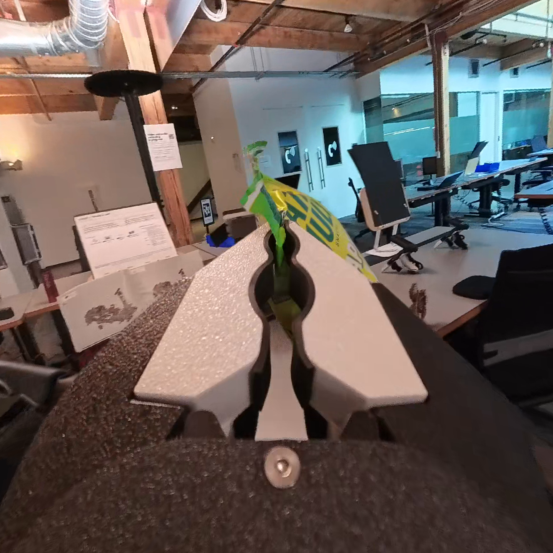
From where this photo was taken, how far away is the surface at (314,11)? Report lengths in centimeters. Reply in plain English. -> The surface at (314,11) lies at roughly 430.7 cm from the camera.
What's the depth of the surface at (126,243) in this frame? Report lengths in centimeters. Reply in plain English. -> Looking through the camera, the surface at (126,243) is about 112.9 cm away.
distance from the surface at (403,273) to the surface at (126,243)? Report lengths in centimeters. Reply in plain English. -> The distance separating the surface at (403,273) and the surface at (126,243) is roughly 114.1 cm.
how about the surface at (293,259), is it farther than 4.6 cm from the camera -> yes
